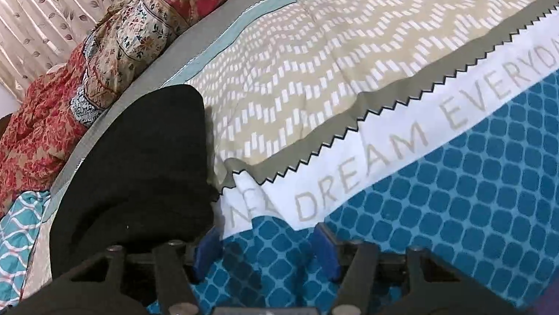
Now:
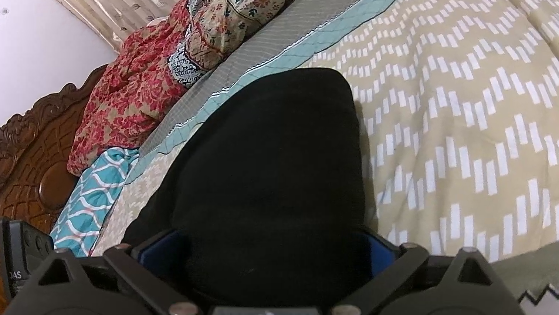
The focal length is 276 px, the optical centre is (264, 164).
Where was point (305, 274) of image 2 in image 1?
[173, 176]
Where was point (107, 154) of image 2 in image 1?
[21, 198]
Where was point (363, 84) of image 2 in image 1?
[213, 94]
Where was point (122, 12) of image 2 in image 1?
[24, 60]
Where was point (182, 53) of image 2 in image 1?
[82, 95]
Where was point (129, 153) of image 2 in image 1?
[41, 195]
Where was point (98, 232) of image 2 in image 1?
[25, 271]
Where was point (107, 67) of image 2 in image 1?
[11, 116]
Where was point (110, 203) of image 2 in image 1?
[31, 242]
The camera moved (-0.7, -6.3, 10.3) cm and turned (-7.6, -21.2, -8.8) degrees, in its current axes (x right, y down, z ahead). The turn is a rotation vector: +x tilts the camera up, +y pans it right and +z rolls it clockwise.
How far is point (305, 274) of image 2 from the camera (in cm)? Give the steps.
Match in image 1: (173, 176)
Lens distortion: too large to triangulate
Depth by eye ≈ 9.8 cm
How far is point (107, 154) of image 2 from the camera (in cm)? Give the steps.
Match in image 1: (21, 198)
Lens distortion: too large to triangulate
Depth by eye ≈ 83.7 cm
